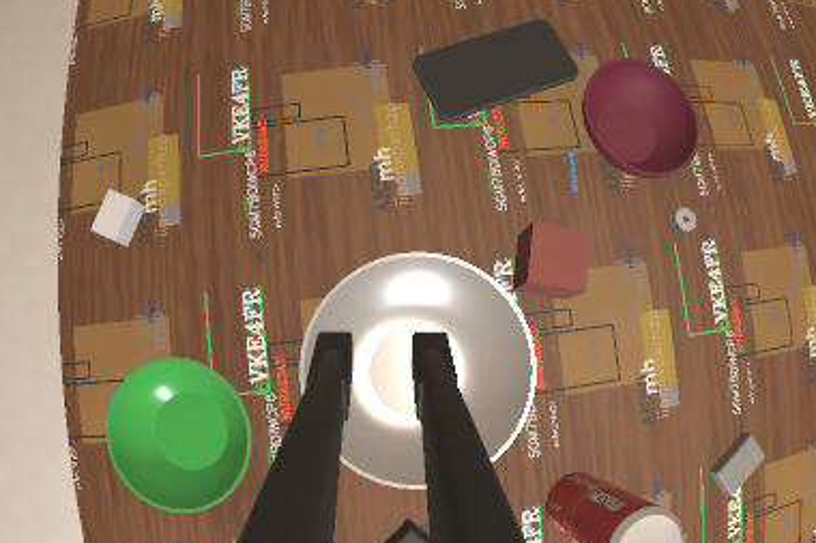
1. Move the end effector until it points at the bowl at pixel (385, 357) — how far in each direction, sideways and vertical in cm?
Right 0 centimeters; down 13 centimeters
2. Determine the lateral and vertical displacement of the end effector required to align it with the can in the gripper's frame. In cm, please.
Right 14 centimeters; down 16 centimeters
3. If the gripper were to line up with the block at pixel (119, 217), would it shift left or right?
Left
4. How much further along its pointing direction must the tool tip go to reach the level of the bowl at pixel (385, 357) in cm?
Approx. 24 centimeters
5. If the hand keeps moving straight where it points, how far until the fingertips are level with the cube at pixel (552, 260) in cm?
Approx. 24 centimeters
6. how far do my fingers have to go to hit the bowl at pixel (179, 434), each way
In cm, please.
Left 16 centimeters; down 19 centimeters; forward 21 centimeters
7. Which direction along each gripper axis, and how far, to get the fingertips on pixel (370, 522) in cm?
Left 1 centimeter; down 25 centimeters; forward 18 centimeters
